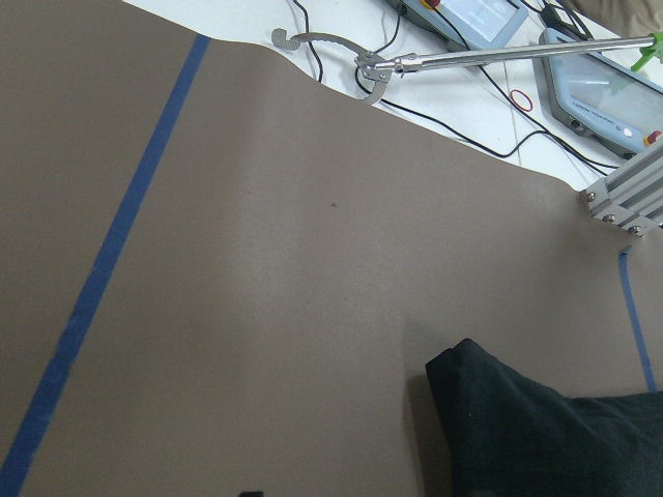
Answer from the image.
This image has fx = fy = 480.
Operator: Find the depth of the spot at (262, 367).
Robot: approximately 259 mm
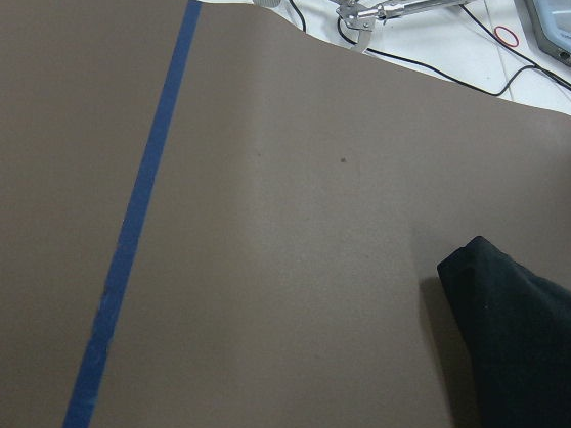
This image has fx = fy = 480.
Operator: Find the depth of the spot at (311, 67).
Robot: approximately 359 mm
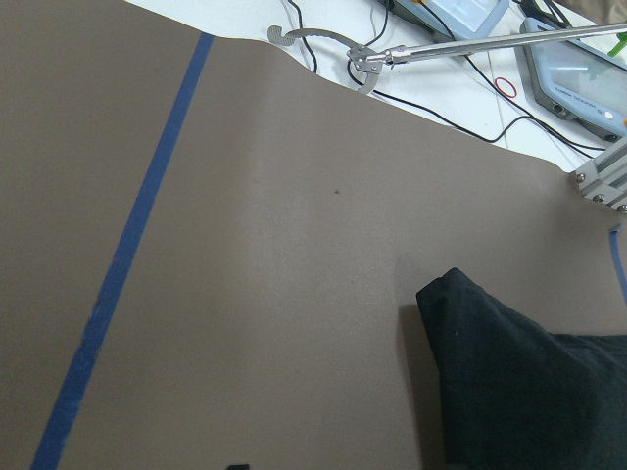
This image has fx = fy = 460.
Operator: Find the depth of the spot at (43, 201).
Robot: approximately 247 mm
